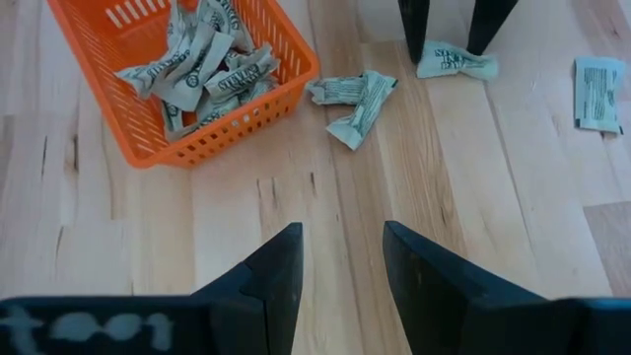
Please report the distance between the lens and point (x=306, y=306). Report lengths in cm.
About 19.7 centimetres.

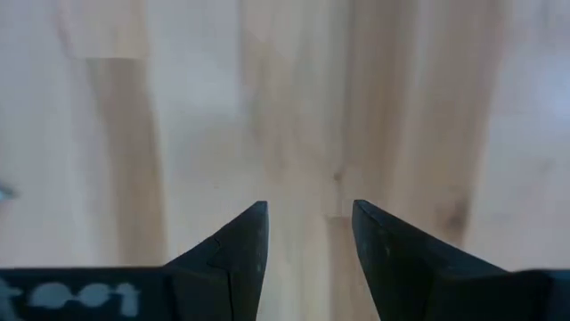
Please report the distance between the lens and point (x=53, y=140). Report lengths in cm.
About 14.9 centimetres.

